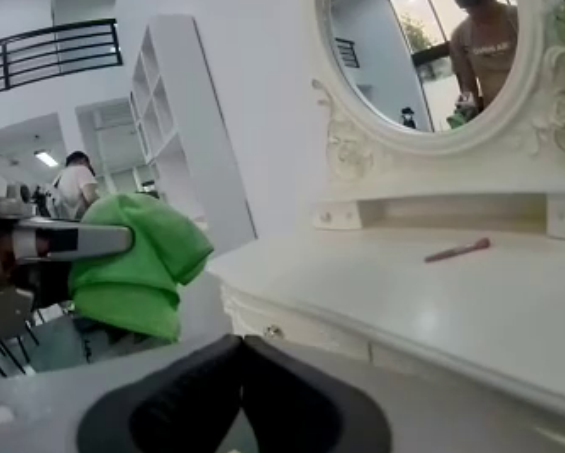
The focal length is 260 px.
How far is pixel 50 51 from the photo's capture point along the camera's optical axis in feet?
6.77

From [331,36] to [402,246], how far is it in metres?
0.59

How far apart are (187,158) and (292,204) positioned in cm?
57.2

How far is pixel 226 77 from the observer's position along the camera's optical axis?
3.575 ft

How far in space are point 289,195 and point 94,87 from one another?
3196 mm

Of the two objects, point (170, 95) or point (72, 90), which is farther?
point (72, 90)

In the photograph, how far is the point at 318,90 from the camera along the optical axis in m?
0.73

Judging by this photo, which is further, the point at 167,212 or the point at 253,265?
the point at 253,265

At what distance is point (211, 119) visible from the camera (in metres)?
1.22

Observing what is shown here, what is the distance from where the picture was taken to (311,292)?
424 millimetres

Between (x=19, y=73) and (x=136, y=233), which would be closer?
(x=136, y=233)

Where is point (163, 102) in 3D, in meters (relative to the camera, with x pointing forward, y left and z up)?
(1.271, 0.671, 0.717)

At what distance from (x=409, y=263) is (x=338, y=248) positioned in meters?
0.18

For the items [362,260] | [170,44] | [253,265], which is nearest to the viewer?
[362,260]

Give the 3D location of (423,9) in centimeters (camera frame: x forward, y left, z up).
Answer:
(44.4, -34.1, 48.1)

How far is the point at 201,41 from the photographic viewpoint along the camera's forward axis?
3.722ft

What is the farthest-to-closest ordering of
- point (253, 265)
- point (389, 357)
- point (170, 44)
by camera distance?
point (170, 44) → point (253, 265) → point (389, 357)

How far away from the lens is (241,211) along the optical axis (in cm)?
134.5

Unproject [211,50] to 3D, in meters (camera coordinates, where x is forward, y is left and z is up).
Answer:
(1.101, 0.341, 0.905)

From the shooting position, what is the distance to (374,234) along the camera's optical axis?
0.59 meters

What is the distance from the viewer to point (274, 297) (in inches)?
17.69

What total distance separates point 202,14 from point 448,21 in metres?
1.18

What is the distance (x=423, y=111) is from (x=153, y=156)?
1734 mm
